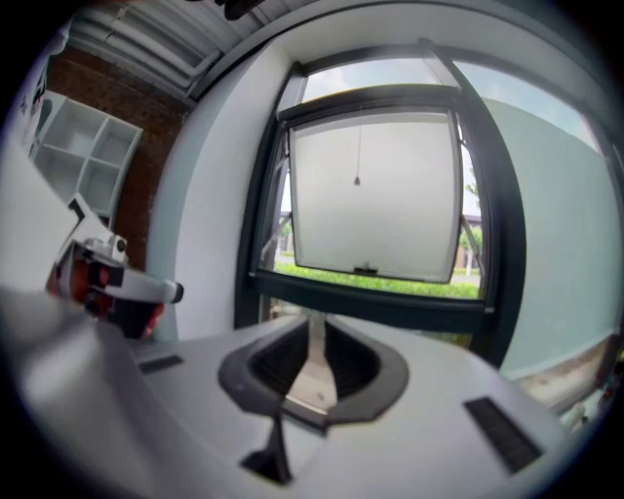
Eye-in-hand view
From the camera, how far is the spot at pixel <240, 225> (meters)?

0.581

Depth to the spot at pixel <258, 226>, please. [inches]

22.9

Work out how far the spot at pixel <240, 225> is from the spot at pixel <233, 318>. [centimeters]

40.8

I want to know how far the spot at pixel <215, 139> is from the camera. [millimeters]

407

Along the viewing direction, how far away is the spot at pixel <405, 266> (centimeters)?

62.9

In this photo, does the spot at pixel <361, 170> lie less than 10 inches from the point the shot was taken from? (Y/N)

N

